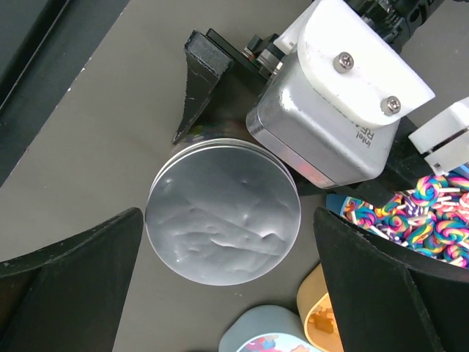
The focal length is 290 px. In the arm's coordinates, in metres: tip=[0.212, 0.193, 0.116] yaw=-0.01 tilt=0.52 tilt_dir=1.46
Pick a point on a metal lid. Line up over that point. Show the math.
Metal lid: at (223, 212)
Where the gripper would land: (226, 213)
Error right in the picture ≈ -0.002 m
Error up in the picture ≈ 0.001 m
Picture right, in the arm's axes = (cos(yaw), sin(yaw)) = (cos(-0.01), sin(-0.01)) = (1.000, -0.010)
Picture up, in the arm's axes = (-sin(yaw), cos(yaw)) = (0.010, 1.000)
Move = error right · picture right + error up · picture up = -0.002 · (1.000, -0.010) + 0.001 · (0.010, 1.000) = (-0.002, 0.001) m
Target = tip + move = (0.212, 0.193) + (-0.002, 0.001) = (0.210, 0.194) m
Distance to move = √((-0.002)² + 0.001²) = 0.002 m
Already lined up (within 0.02 m)? 0.002 < 0.02, so yes
